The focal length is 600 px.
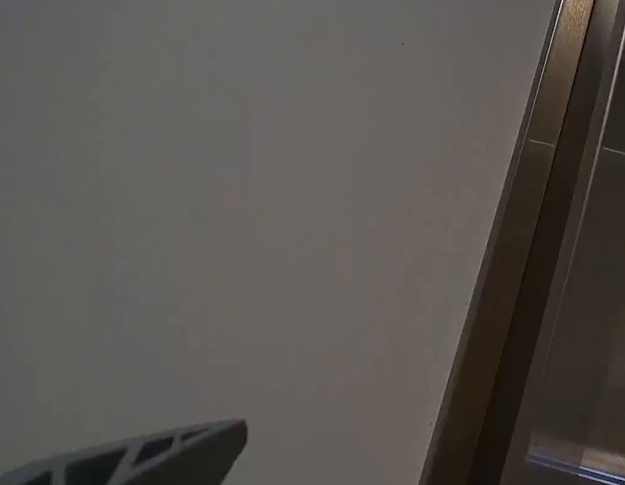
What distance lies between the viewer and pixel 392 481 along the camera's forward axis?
0.929ft

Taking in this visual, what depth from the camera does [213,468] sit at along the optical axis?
0.104m

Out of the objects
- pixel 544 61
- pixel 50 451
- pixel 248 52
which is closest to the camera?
pixel 50 451

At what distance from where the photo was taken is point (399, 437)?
0.288m

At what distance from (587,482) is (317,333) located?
0.479 ft

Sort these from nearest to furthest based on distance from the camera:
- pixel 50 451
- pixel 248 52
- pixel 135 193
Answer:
pixel 50 451 < pixel 135 193 < pixel 248 52

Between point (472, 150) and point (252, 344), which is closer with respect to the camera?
point (252, 344)

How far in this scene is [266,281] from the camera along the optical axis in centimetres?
28.9

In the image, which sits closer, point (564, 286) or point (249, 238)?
point (564, 286)

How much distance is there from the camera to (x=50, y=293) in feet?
0.887

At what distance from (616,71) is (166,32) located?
0.232 meters

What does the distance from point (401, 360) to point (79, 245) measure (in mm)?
159

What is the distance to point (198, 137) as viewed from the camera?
0.967ft

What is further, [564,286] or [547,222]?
[547,222]

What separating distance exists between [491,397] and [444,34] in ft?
0.675

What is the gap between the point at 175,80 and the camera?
0.977ft

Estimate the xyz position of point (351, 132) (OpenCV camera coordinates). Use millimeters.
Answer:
(19, -57, 311)

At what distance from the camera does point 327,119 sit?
309mm

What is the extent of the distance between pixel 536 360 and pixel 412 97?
0.514 feet

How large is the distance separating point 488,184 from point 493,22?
0.102 m

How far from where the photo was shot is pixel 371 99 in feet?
1.038

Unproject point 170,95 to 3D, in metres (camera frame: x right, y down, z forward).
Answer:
(-0.069, -0.070, 0.296)

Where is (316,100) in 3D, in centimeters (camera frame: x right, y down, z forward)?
(0.0, -7.3, 31.0)
